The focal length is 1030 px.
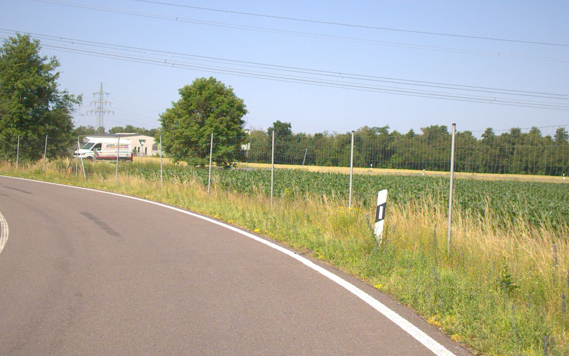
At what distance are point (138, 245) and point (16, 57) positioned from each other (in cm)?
5368

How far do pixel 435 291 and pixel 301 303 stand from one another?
1.50 metres

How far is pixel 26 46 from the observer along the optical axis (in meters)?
68.4

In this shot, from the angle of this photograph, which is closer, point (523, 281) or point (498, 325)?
point (498, 325)

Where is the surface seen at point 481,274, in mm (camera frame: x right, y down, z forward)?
(2371, 1146, 12346)

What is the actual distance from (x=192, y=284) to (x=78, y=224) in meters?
9.66

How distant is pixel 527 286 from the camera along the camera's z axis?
36.6 feet

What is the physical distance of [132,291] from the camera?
1164 centimetres

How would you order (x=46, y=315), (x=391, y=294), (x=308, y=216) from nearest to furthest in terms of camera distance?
1. (x=46, y=315)
2. (x=391, y=294)
3. (x=308, y=216)

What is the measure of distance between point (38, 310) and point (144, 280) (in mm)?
2455

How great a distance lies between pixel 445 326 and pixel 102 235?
11011 mm

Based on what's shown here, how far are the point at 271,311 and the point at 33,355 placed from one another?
2870mm

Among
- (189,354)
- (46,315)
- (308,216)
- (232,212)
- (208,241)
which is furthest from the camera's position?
(232,212)

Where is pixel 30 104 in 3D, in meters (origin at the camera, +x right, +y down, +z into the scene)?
(-16.76, -4.81, 67.70)

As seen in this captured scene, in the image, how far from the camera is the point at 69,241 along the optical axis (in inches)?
701

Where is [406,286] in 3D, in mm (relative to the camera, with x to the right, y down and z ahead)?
(1353, 1200, 11415)

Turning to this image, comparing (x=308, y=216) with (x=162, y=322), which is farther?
(x=308, y=216)

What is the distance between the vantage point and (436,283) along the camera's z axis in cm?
1087

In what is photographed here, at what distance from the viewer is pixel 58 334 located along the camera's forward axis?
8890mm

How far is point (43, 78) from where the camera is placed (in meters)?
66.9

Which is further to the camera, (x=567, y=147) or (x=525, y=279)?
(x=525, y=279)

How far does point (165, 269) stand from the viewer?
13679 millimetres

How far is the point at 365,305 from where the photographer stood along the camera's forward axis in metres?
10.5
